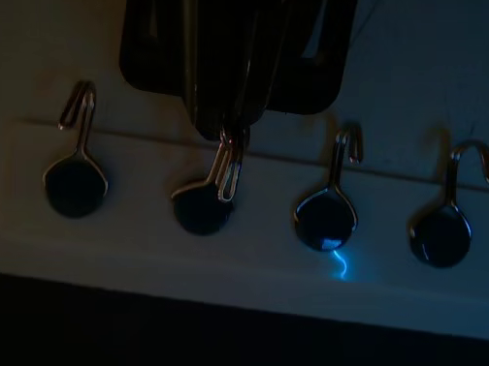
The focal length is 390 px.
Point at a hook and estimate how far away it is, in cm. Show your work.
Position in the image: (350, 133)
Opposite edges: (333, 153), (362, 157)
Span in the image = sqrt((362 - 333)^2 + (157 - 153)^2) = 29 px
Actual span: about 1.0 cm
Distance from the camera = focal length * actual span / span in the image = 390 * 1.0 / 29 = 13.4 cm
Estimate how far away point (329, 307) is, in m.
0.140
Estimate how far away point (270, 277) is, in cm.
13.7
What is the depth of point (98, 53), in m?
0.123
